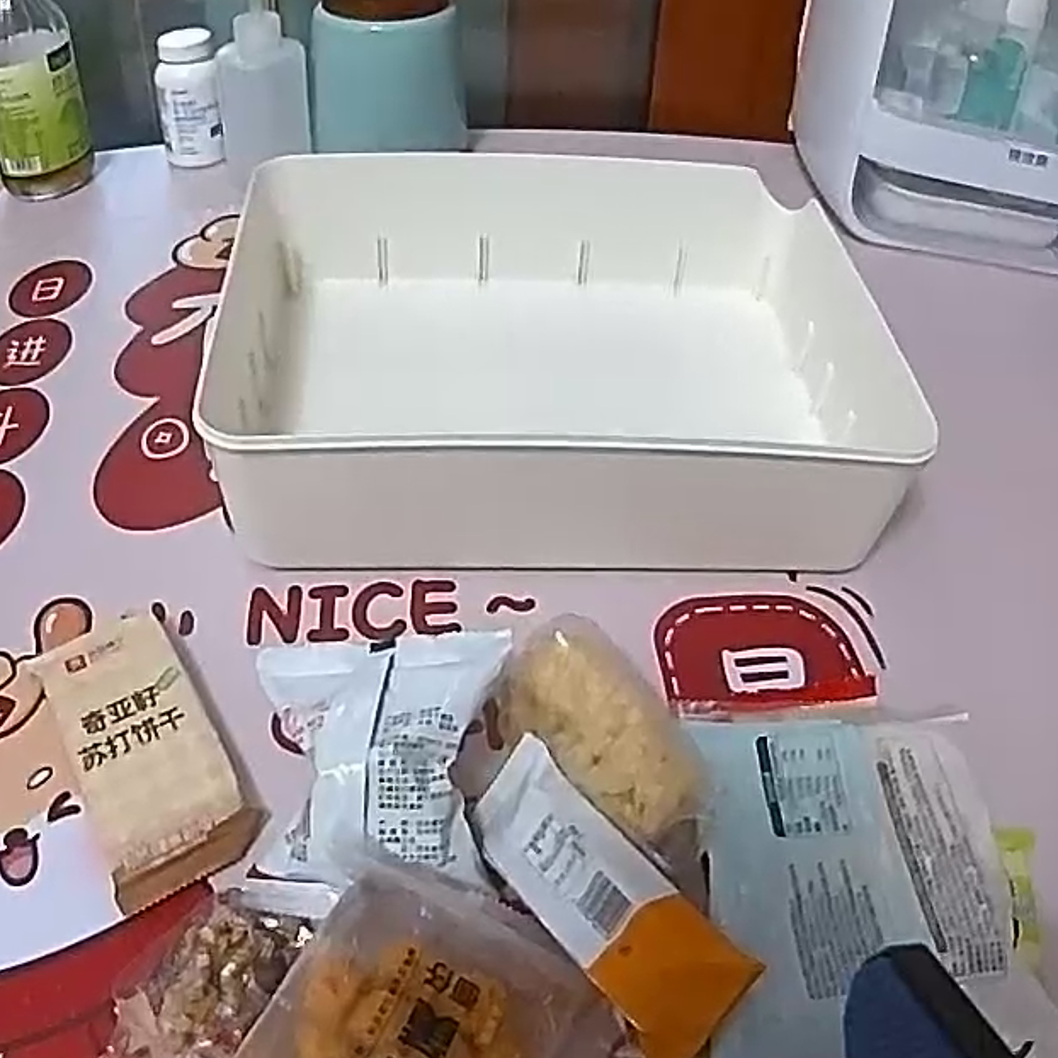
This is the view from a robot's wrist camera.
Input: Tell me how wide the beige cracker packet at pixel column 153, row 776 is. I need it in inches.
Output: 2.4 inches
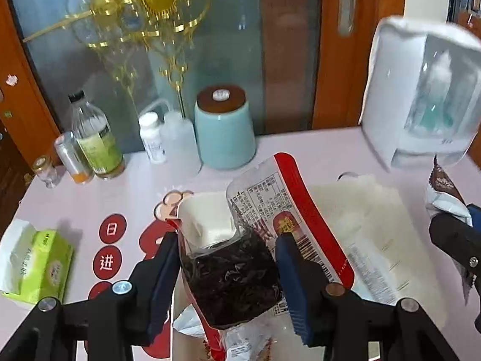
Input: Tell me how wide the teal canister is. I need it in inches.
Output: 4.0 inches
